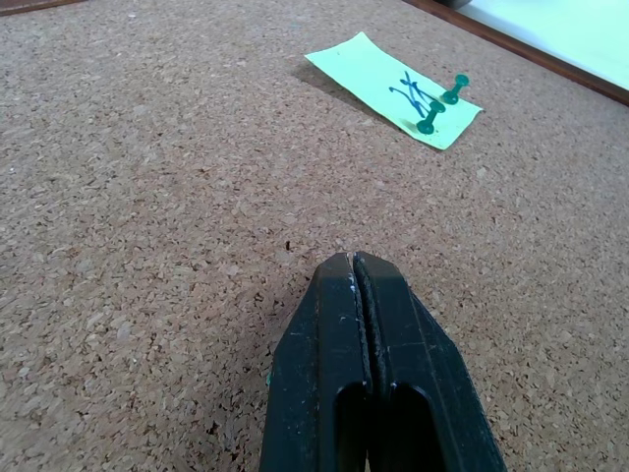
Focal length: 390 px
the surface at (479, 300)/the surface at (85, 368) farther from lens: The surface at (479, 300)
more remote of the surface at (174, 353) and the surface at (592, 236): The surface at (592, 236)
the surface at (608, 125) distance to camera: 20.6 cm
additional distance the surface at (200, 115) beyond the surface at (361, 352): 7.4 cm
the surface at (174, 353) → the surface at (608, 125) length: 24.0 cm
